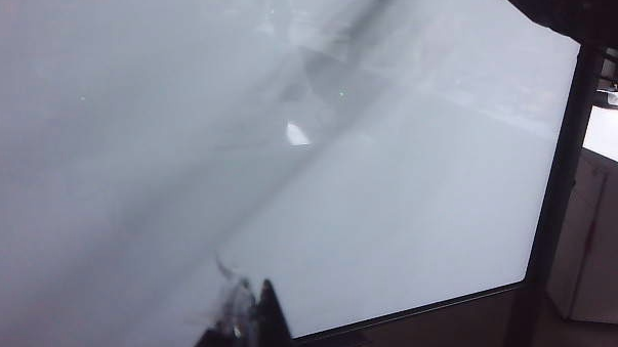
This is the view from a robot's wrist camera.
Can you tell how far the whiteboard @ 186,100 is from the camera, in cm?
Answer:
45.9 cm
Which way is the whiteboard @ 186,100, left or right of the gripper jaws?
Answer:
left
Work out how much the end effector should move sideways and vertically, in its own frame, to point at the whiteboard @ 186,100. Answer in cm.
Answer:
left by 10.5 cm, down by 13.3 cm
